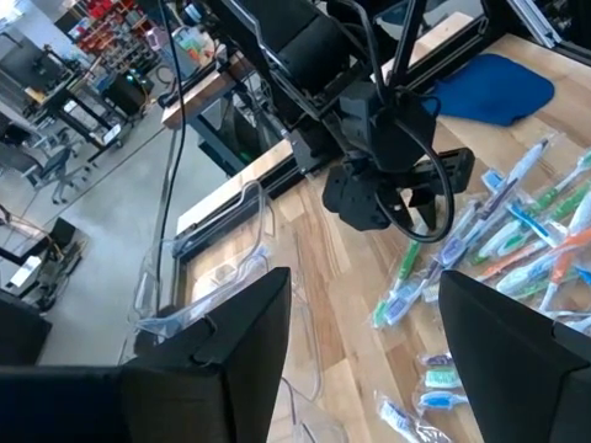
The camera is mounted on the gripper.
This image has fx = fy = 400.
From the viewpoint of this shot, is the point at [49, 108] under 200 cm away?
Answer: No.
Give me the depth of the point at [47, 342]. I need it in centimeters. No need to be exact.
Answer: 346 cm.
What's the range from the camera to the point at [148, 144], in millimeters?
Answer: 5278 mm.
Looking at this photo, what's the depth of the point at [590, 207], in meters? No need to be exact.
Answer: 0.36 m.
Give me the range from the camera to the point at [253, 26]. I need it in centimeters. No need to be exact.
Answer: 40 cm.
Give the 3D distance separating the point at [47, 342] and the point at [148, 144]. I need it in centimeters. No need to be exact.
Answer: 270 cm.
